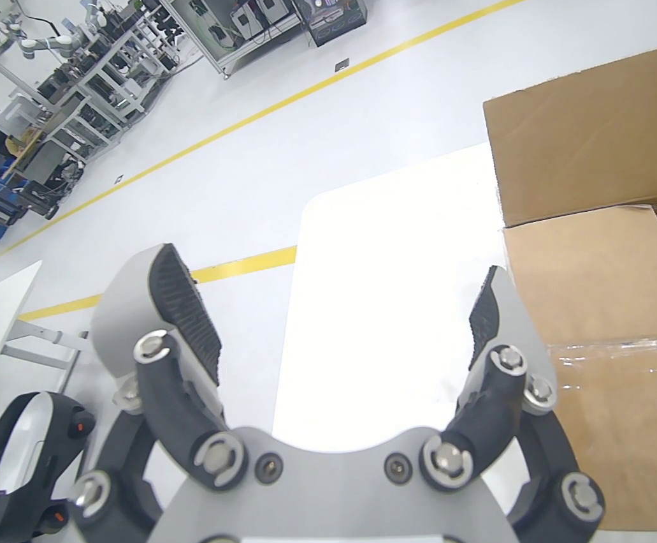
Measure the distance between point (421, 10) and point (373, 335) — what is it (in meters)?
2.506

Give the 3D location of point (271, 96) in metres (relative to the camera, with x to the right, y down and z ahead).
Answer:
(-0.477, -1.449, 2.432)

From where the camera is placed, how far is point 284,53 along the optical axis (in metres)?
2.695

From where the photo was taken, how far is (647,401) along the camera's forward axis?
0.188 metres

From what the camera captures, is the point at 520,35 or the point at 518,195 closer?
the point at 518,195

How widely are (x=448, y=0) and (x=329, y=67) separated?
36.16 inches

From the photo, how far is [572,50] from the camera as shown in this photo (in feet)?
4.034

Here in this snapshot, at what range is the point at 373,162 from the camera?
1526 mm

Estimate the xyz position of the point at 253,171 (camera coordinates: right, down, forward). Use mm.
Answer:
(-502, -668, 2026)

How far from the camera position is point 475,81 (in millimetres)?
1428

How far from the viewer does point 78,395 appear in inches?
72.38

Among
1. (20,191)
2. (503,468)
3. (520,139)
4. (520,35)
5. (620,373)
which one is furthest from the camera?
(20,191)

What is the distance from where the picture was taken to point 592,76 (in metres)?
0.215

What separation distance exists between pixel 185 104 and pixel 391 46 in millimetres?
2547

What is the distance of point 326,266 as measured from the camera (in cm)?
59.0

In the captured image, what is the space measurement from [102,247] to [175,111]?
1.866 meters

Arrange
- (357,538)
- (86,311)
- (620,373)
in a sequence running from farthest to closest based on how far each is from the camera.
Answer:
(86,311) → (620,373) → (357,538)

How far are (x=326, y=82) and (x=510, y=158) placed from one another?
2236 mm

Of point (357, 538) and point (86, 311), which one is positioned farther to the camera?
point (86, 311)

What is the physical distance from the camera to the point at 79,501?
65 millimetres

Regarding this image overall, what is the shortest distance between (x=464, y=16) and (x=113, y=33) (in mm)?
4643

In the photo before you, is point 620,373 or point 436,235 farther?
point 436,235

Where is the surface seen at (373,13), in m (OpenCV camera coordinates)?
(0.362, -2.083, 2.267)
